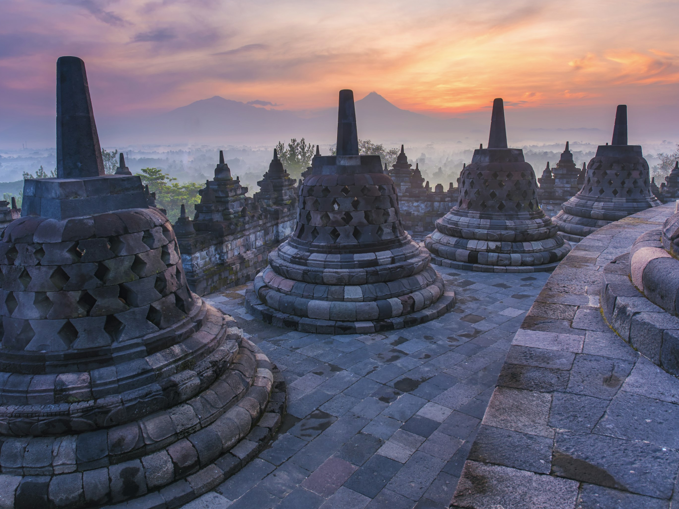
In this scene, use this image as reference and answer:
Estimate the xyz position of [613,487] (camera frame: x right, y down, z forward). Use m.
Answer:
(1.37, 1.16, 2.33)

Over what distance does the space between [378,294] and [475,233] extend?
491 centimetres

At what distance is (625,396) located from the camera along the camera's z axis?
2931 mm

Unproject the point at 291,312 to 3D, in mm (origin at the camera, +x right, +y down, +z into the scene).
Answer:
(-830, 982, 7849)

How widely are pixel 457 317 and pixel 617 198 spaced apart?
944 cm

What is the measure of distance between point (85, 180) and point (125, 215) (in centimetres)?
50

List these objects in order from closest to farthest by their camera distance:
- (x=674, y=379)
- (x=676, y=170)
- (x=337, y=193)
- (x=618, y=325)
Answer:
(x=674, y=379) → (x=618, y=325) → (x=337, y=193) → (x=676, y=170)

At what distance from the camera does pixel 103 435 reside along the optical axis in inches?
159

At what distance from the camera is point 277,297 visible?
8.06m

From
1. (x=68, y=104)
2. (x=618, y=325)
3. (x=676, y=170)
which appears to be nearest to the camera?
(x=618, y=325)

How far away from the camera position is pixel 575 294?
4803 mm

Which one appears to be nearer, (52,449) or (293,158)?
(52,449)

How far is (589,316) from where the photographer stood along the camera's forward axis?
13.7 feet

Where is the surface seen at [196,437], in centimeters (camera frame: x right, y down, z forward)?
(-134, 170, 433)

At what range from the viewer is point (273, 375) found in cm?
585

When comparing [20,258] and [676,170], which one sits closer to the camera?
[20,258]

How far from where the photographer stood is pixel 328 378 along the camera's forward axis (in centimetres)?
603

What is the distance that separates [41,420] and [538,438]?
155 inches

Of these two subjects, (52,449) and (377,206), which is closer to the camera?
(52,449)

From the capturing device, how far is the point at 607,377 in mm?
3149

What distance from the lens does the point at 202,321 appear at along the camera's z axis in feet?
16.7

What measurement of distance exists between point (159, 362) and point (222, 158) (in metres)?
10.4

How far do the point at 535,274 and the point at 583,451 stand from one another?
9.06 m
